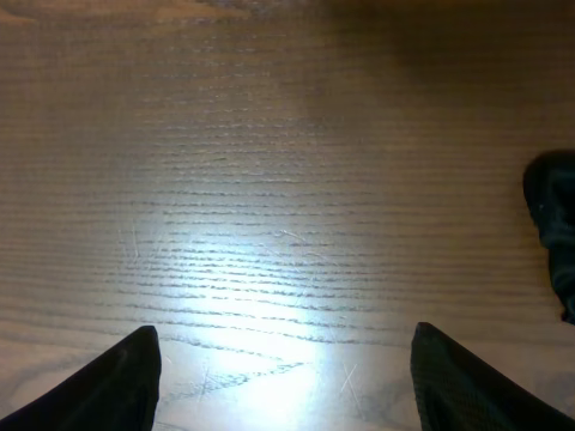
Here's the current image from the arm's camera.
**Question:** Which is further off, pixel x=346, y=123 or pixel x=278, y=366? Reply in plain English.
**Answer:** Comparing how far pixel x=346, y=123 and pixel x=278, y=366 are from the camera, the farther is pixel x=278, y=366.

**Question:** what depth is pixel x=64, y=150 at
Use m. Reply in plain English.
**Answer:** Along the camera's viewing axis, pixel x=64, y=150 is 0.194 metres out.

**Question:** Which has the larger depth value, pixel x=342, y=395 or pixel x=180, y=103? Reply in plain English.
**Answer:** Of pixel x=342, y=395 and pixel x=180, y=103, the one sitting further away is pixel x=342, y=395.

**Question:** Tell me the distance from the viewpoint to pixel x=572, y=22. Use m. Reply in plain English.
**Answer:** The z-distance from the camera to pixel x=572, y=22 is 0.166 metres.

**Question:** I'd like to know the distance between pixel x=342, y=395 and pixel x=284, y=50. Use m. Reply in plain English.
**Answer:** In the real scene, pixel x=342, y=395 and pixel x=284, y=50 are separated by 0.188 metres, point to point.

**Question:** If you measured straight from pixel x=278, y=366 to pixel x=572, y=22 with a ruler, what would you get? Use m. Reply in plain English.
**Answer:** As the crow flies, pixel x=278, y=366 to pixel x=572, y=22 is 0.219 metres.

